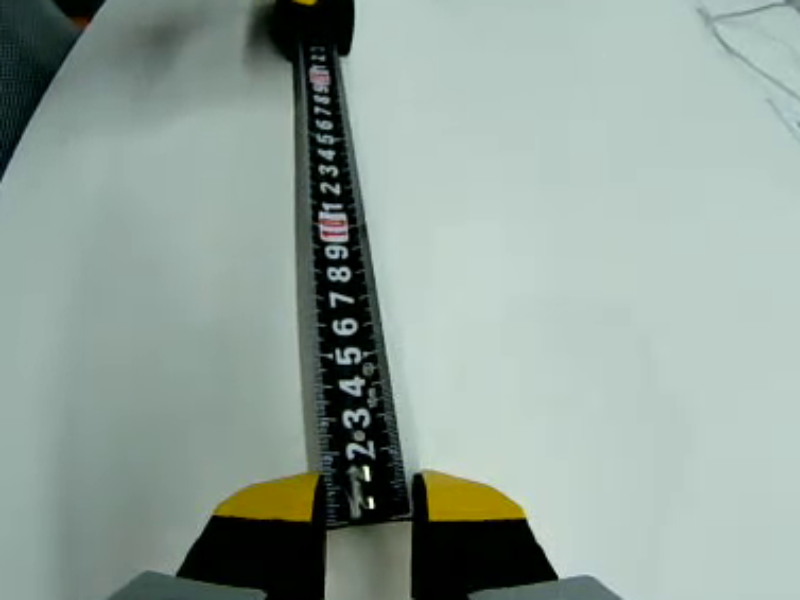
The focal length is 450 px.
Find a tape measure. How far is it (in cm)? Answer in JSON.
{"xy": [361, 469], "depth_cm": 11.1}
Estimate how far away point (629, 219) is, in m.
0.183
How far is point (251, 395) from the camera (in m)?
0.143
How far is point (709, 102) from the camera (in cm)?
23.8
